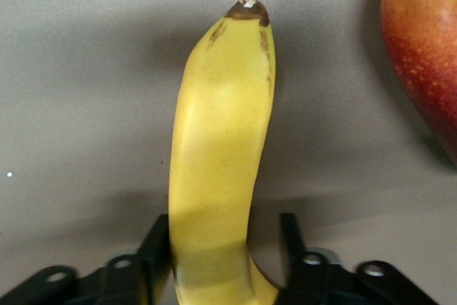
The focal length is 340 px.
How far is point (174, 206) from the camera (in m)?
0.123
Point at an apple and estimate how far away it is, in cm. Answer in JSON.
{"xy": [452, 9], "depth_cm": 9.9}
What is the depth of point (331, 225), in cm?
17.2
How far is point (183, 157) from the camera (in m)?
0.117
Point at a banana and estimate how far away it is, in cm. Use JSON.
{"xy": [225, 95], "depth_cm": 11.3}
